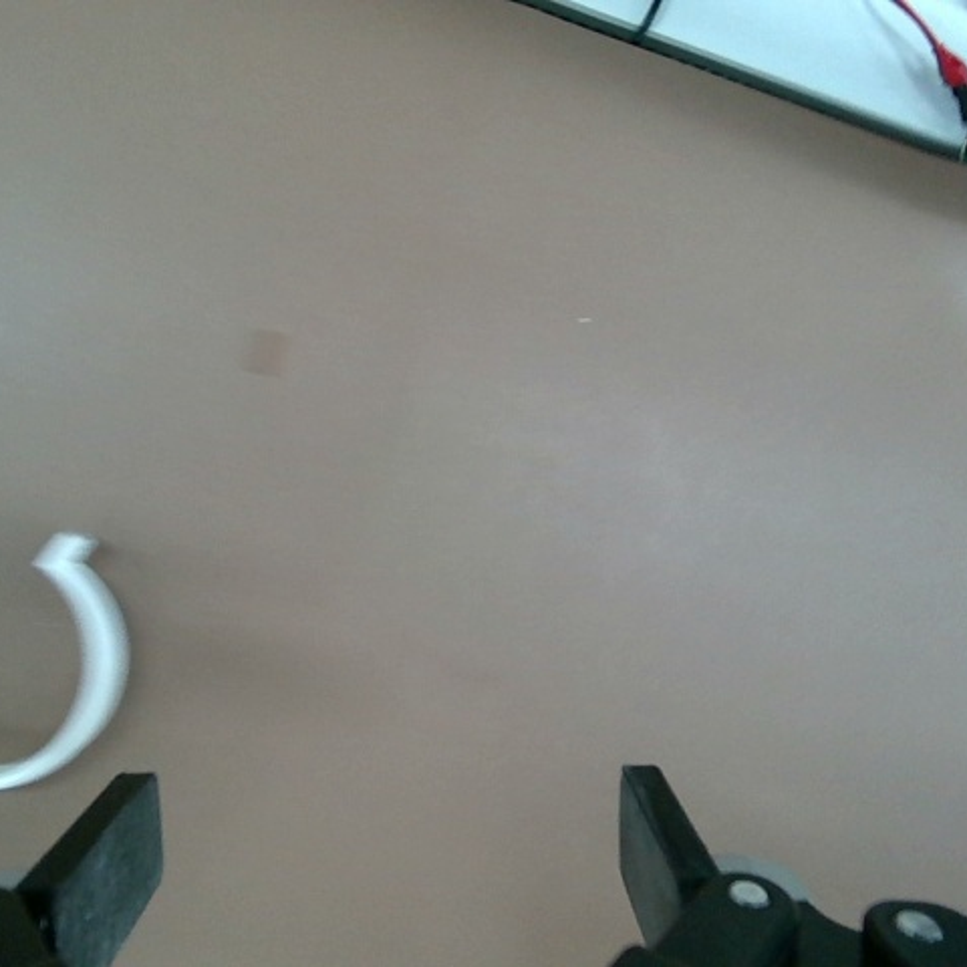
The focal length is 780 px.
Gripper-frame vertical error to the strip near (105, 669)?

Down by 8.0 cm.

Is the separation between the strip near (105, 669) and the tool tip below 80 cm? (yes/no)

Yes.

